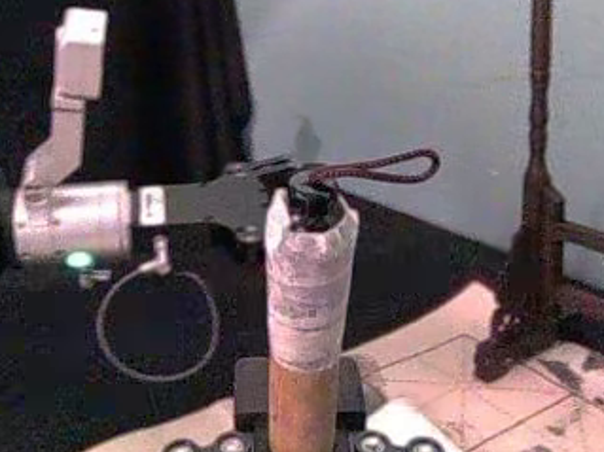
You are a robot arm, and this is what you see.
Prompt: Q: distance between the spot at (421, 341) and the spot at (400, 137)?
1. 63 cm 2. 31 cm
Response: 2.

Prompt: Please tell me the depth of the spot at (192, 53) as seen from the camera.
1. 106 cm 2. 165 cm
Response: 1.

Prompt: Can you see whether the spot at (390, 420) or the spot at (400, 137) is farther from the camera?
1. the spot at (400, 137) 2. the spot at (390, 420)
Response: 1.

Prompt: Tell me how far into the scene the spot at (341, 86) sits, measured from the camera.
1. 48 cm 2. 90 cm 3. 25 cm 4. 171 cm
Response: 2.

